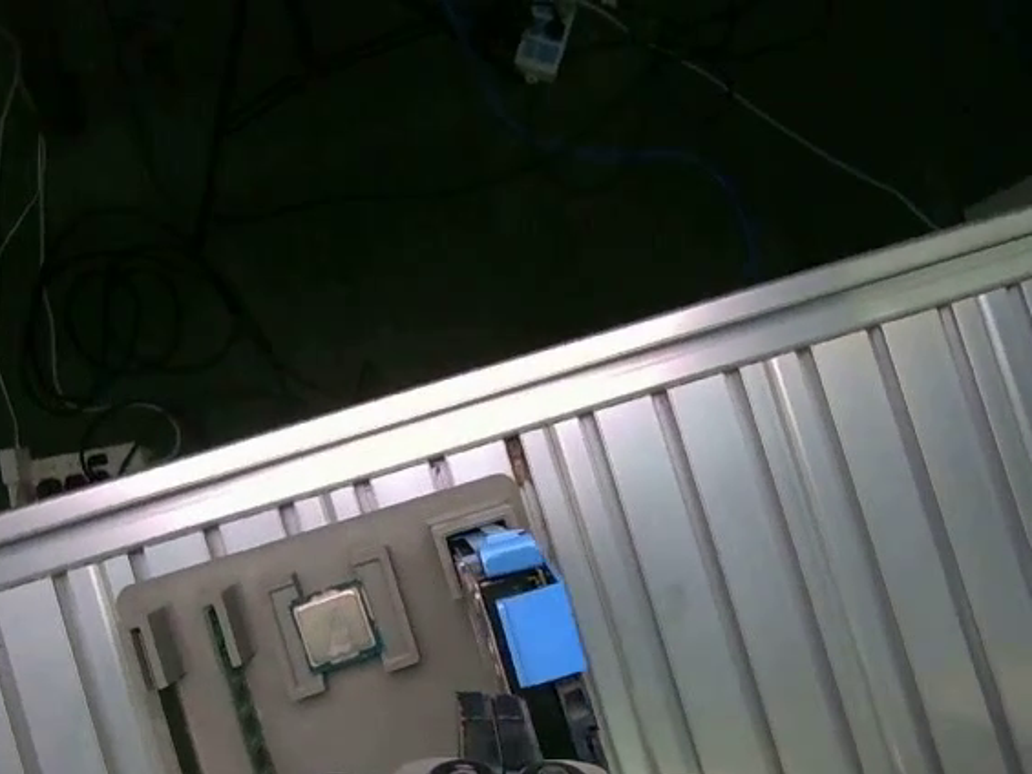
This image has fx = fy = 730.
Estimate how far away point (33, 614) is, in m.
0.361
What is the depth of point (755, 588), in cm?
37.1
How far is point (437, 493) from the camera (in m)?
0.364
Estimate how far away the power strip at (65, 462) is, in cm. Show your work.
Physical size ≈ 20.8 cm
Edges: (2, 480), (130, 444)
Size in the image = √((130 - 2)² + (480 - 444)²) = 133 px
Distance from the camera = focal length · physical size / size in the image = 730 · 20.8 / 133 = 114.2 cm
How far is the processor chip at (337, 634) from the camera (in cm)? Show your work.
Physical size ≈ 3.6 cm
Edges: (324, 591), (346, 662)
Size in the image = √((346 - 324)² + (662 - 591)²) = 74 px
Distance from the camera = focal length · physical size / size in the image = 730 · 3.6 / 74 = 35.5 cm
